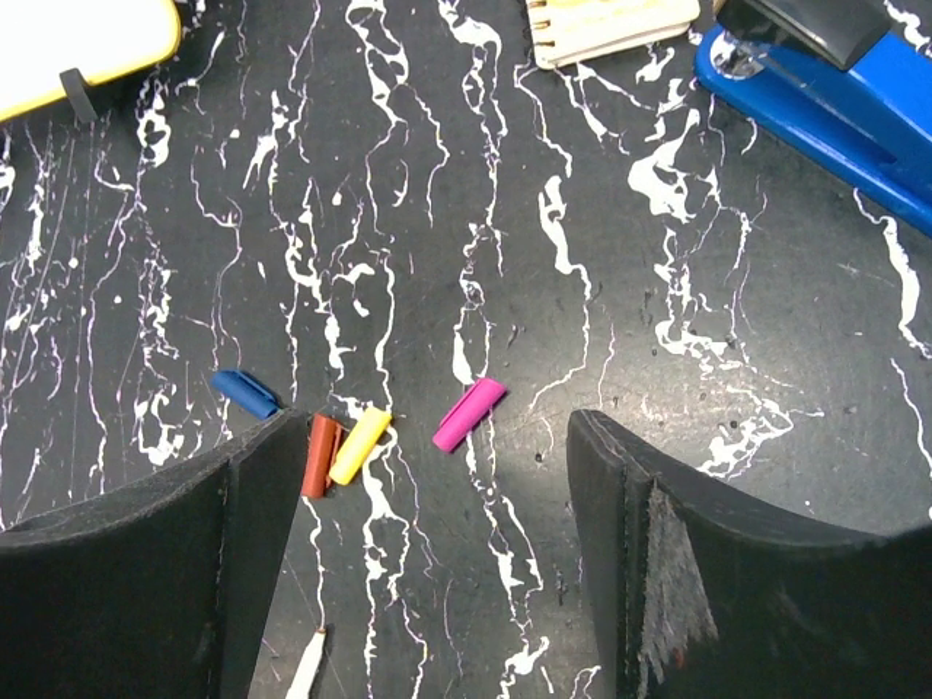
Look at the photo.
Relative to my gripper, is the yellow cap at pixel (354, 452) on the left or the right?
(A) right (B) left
B
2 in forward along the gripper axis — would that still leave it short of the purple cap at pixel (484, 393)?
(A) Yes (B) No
A
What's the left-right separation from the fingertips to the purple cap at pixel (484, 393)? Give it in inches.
Right: 0.7 in.
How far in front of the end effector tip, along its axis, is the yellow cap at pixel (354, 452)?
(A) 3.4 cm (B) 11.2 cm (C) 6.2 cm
C
